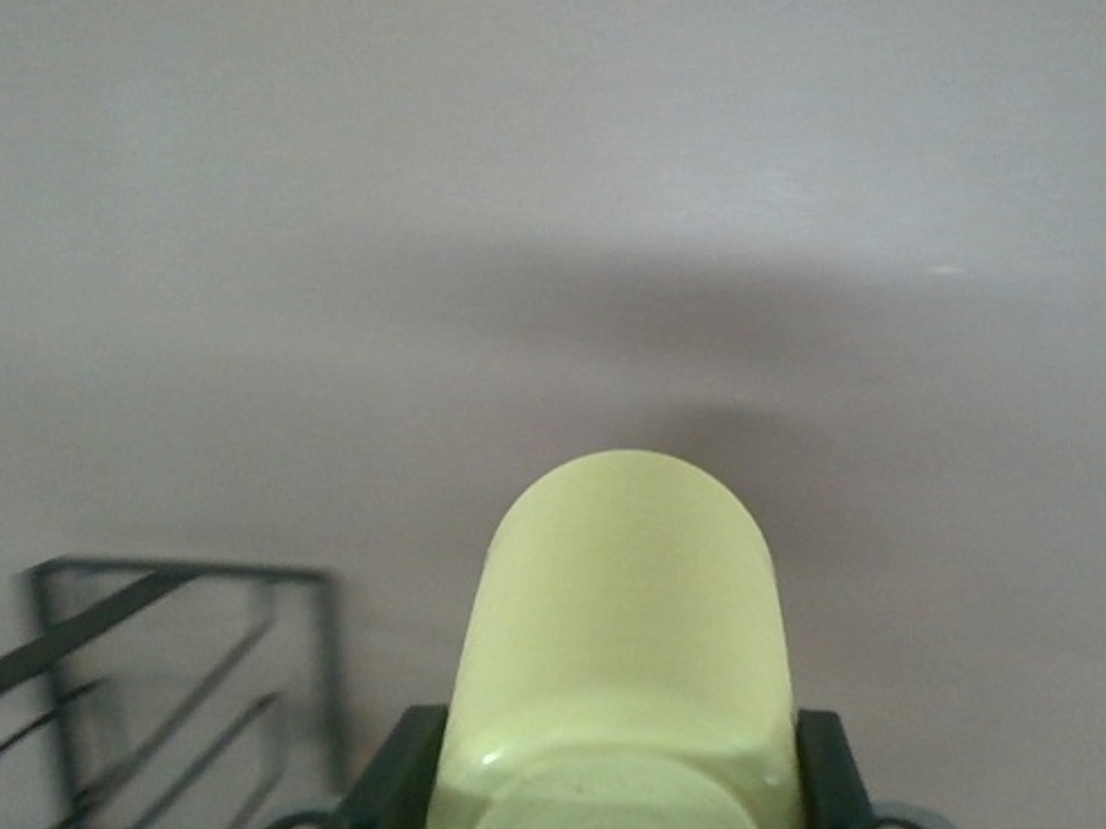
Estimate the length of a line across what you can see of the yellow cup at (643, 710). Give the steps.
True size ~ 5.9 cm
Endpoints: (451, 710), (791, 710)
Size in the image = 791 - 451 = 340 px
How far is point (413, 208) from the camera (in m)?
0.330
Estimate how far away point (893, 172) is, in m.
0.315
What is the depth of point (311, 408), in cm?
35.0
